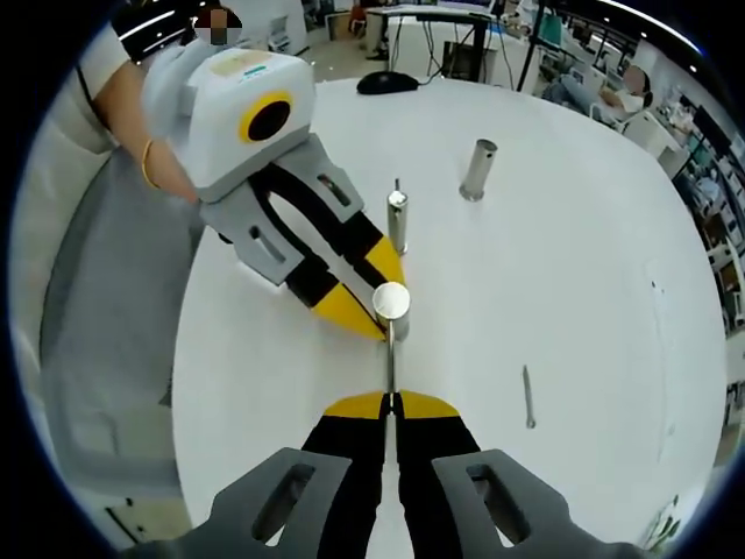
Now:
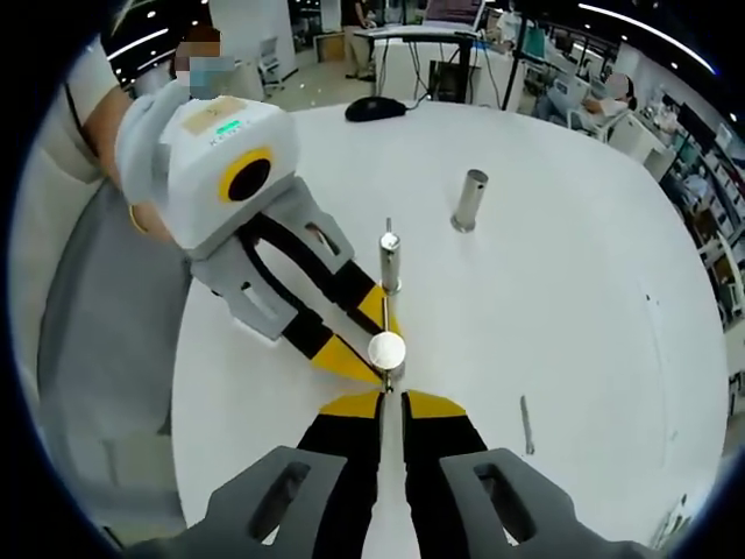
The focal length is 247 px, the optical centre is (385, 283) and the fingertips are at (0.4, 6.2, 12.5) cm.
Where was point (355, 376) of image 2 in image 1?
[357, 329]
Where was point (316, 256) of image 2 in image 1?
[326, 205]
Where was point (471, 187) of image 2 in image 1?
[480, 156]
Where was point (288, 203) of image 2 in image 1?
[301, 155]
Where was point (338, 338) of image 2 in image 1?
[342, 286]
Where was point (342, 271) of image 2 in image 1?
[351, 221]
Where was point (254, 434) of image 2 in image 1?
[254, 394]
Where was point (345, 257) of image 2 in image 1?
[354, 208]
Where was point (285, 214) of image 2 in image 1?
[298, 165]
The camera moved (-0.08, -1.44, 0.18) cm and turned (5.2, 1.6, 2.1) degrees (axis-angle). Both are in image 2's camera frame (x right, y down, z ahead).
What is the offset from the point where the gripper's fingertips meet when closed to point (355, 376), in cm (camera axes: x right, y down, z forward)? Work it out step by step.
In image 1: (357, 329)
Lens distortion: too large to triangulate
Estimated depth ≈ 13.6 cm
Right of the camera ≈ -1.7 cm
Down from the camera ≈ 5.4 cm
Offset = (right, down, depth) - fingertips = (-1.7, 5.4, 13.6) - (0.4, 6.2, 12.5) = (-2.1, -0.8, 1.1) cm
Is that point where the fingertips would close? maybe
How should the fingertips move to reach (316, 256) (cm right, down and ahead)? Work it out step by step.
In image 1: (326, 205)
Lens distortion: too large to triangulate
Estimated depth ≈ 13.7 cm
Right of the camera ≈ -4.0 cm
Down from the camera ≈ -1.5 cm
Offset = (right, down, depth) - fingertips = (-4.0, -1.5, 13.7) - (0.4, 6.2, 12.5) = (-4.4, -7.7, 1.2) cm
Is that point where the fingertips would close? no
